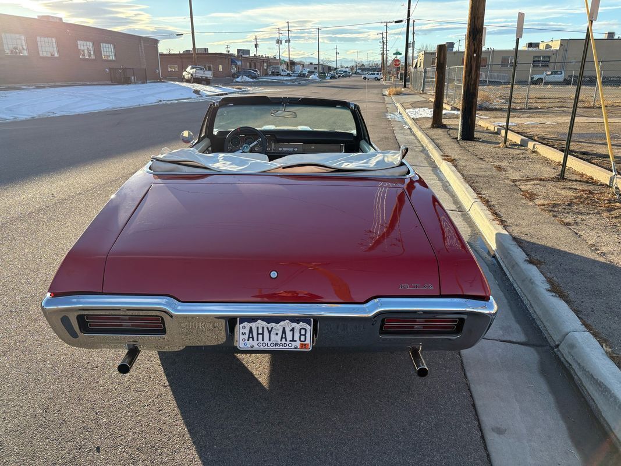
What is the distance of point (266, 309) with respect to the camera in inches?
80.4

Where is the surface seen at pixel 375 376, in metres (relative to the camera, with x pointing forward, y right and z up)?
(2.71, 0.38, -0.83)

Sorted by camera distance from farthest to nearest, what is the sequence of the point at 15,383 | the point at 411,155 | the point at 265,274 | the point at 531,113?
the point at 531,113 > the point at 411,155 > the point at 15,383 > the point at 265,274

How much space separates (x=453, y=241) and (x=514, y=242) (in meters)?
2.45

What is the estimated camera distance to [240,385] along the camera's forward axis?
2611 millimetres

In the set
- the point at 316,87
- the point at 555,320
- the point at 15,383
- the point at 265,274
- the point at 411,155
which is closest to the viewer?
the point at 265,274

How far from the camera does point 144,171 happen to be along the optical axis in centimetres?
304

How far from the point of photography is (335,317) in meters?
2.05

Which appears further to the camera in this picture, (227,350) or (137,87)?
(137,87)

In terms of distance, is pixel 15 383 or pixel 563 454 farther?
pixel 15 383

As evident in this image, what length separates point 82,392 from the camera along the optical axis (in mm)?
2508

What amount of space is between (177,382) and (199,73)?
44.6 meters

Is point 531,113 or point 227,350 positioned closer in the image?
point 227,350

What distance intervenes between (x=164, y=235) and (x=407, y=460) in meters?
1.52

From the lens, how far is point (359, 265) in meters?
2.10

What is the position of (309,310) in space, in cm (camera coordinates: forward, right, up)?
(205, -1, -34)

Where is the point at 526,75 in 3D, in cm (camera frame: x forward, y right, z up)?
(4709, 2170, 1582)

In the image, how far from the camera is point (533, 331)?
316 cm

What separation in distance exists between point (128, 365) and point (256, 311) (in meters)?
0.73

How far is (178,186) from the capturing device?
2.75 m

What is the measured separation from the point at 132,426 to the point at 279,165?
1690 millimetres

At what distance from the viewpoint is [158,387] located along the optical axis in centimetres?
259

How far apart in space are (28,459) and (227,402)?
2.96 feet
